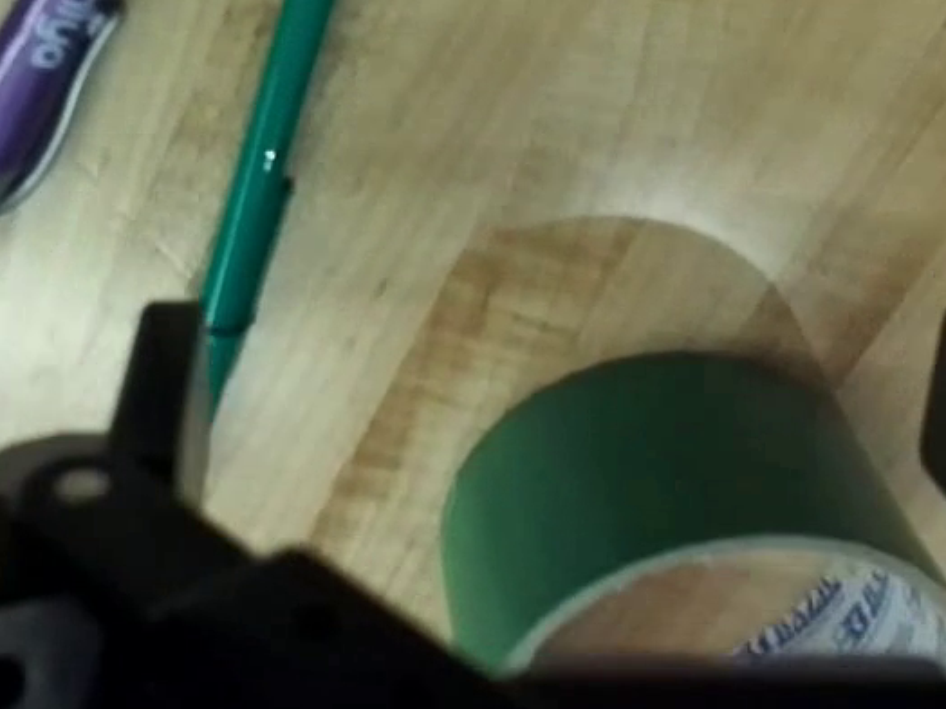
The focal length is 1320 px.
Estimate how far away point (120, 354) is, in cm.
23.4
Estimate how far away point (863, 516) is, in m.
0.207
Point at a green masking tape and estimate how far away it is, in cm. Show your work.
Position in the image: (677, 460)
Edges: (445, 513), (901, 513)
Apparent size = 901 - 445 = 456 px
Physical size ≈ 7.8 cm
Distance from the camera = focal length · physical size / apparent size = 1320 · 7.8 / 456 = 22.6 cm
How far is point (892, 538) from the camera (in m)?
0.205
